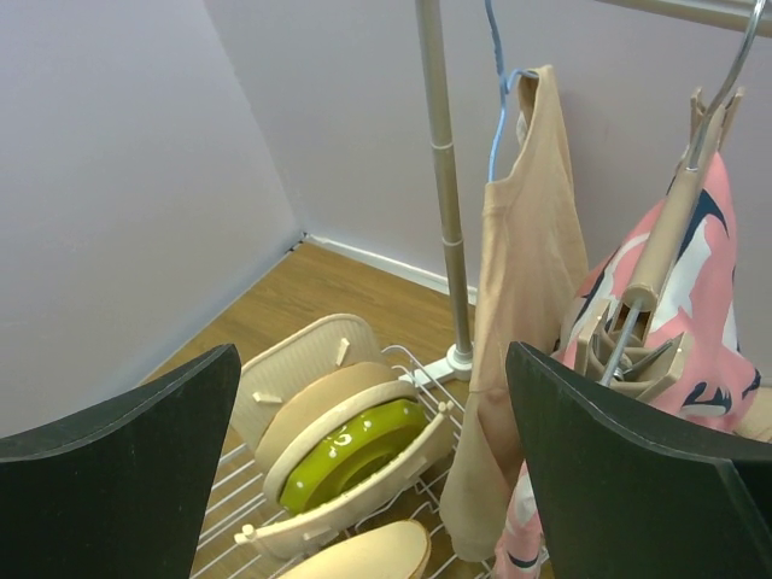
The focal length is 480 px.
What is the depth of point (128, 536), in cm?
8.8
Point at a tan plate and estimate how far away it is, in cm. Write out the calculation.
Location: (331, 391)
Opposite edges: (256, 450), (377, 363)
Size in the image = sqrt((377 - 256)^2 + (450 - 363)^2) = 149 px
True size: about 16.6 cm
Depth = focal length * true size / size in the image = 480 * 16.6 / 149 = 53.5 cm
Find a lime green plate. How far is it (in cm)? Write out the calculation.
Location: (352, 452)
Opposite edges: (280, 502), (421, 406)
Size in the image = sqrt((421 - 280)^2 + (502 - 406)^2) = 171 px
True size: about 18.0 cm
Depth = focal length * true size / size in the image = 480 * 18.0 / 171 = 50.5 cm
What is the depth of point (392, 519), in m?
0.593
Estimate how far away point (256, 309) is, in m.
0.934
